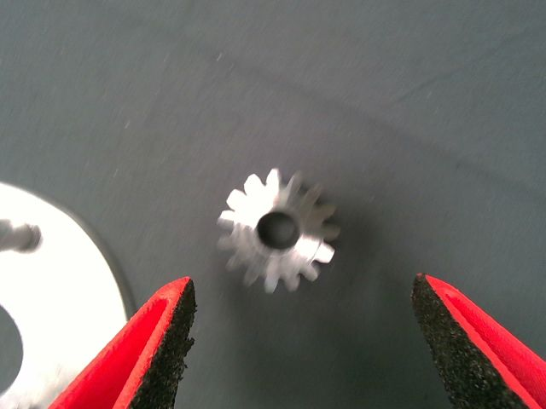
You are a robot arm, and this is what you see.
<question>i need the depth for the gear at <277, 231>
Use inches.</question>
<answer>5 in</answer>
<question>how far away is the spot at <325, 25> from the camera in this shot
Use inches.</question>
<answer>5 in</answer>
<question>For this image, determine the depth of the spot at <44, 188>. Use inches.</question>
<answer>5 in</answer>
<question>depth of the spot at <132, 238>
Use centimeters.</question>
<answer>14 cm</answer>
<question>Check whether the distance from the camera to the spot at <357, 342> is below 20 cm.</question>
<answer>yes</answer>
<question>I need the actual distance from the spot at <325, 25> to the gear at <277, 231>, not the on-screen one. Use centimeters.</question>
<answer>9 cm</answer>
